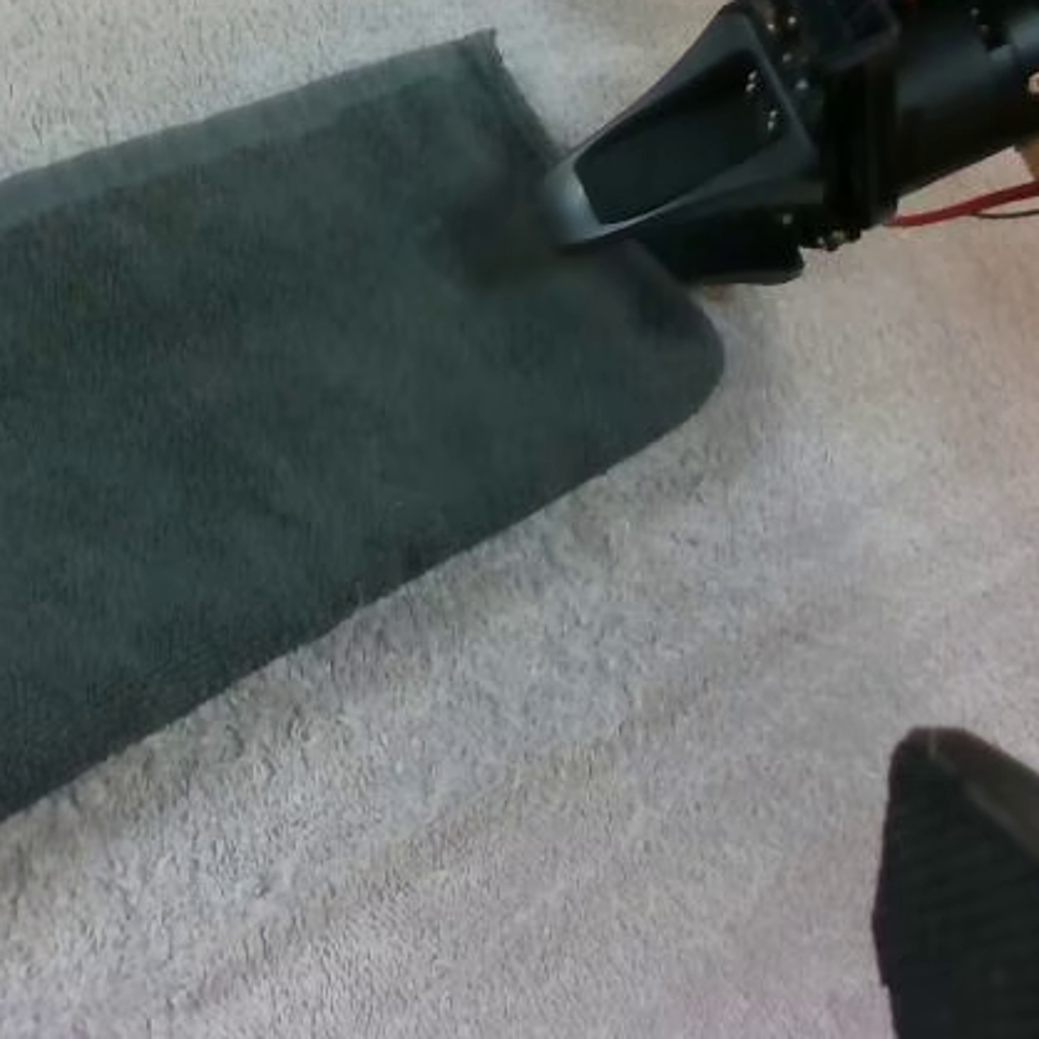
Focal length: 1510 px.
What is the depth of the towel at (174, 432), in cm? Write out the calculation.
Physical size ≈ 14.3 cm
Opposite edges: (41, 171), (287, 651)
Apparent size = √((287 - 41)² + (651 - 171)²) = 539 px
Distance = focal length · physical size / apparent size = 1510 · 14.3 / 539 = 40.1 cm
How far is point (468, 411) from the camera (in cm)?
43.6
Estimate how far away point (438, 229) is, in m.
0.461
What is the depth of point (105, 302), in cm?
39.6
